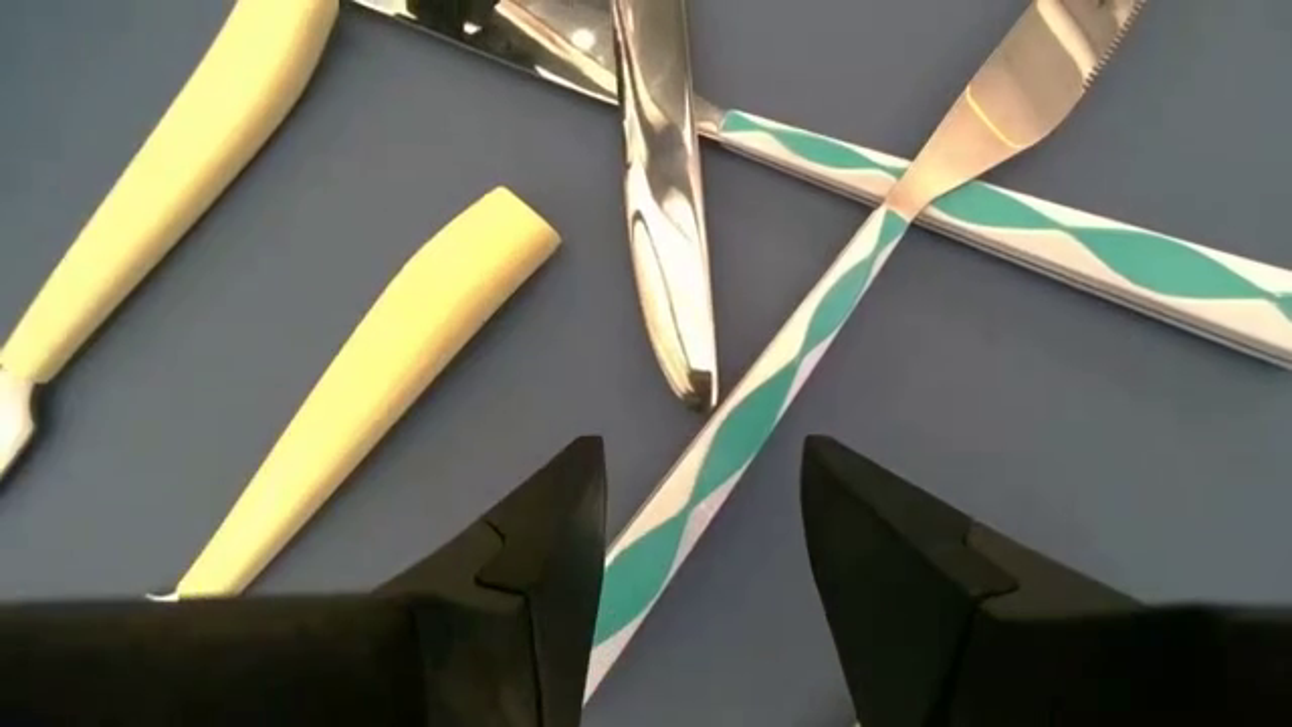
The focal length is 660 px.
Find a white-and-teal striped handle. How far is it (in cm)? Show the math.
Position in the image: (653, 546)
Opposite edges: (703, 429), (749, 461)
Size in the image = √((749 - 703)² + (461 - 429)²) = 56 px
Physical size ≈ 1.1 cm
Distance = focal length × physical size / size in the image = 660 × 1.1 / 56 = 13.0 cm
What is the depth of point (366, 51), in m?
0.15
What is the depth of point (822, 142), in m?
0.14
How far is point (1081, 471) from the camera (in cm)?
12.5
